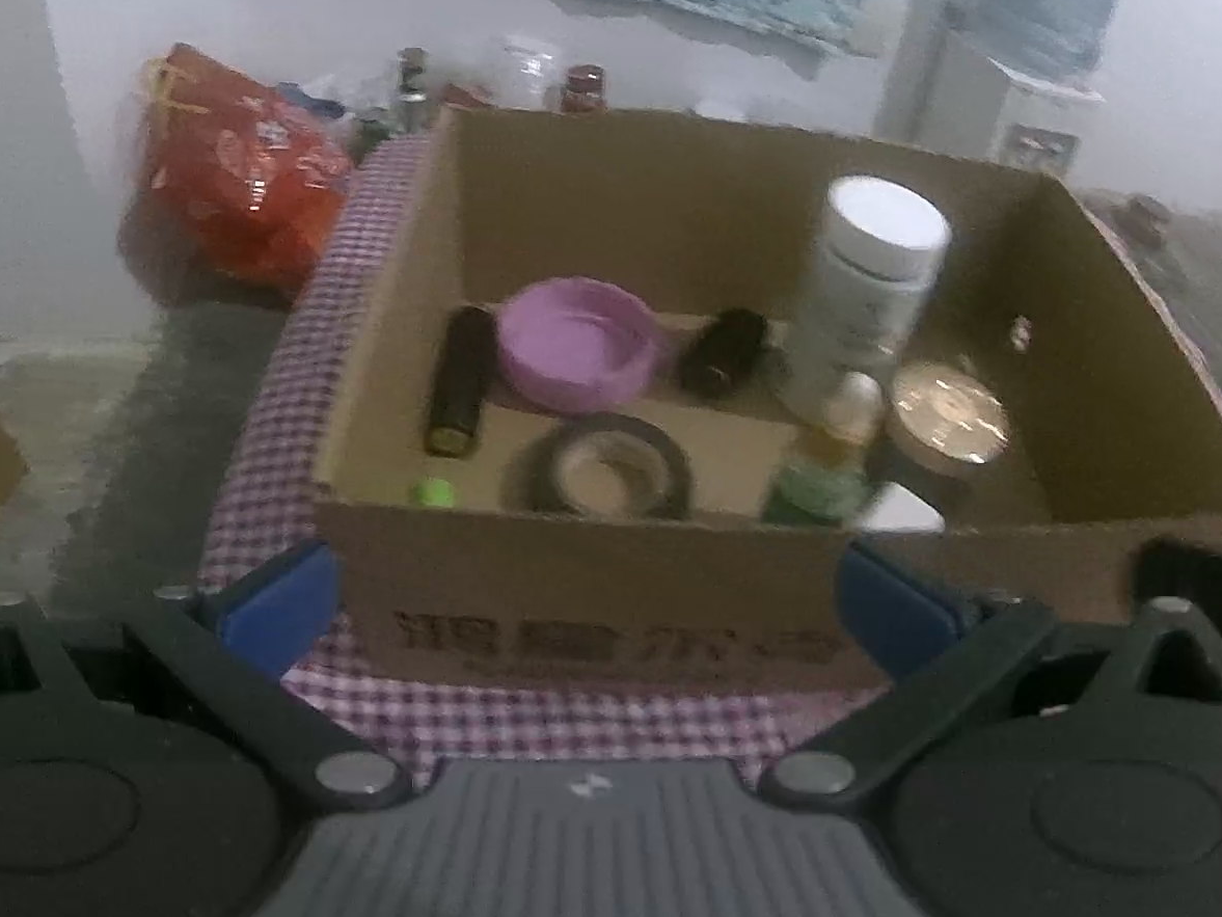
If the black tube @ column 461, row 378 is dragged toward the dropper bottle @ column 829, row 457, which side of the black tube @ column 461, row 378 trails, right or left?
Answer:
left
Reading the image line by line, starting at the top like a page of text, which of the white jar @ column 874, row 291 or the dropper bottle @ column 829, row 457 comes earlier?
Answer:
the white jar
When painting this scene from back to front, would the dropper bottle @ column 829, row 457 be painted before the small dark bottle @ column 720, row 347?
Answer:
no
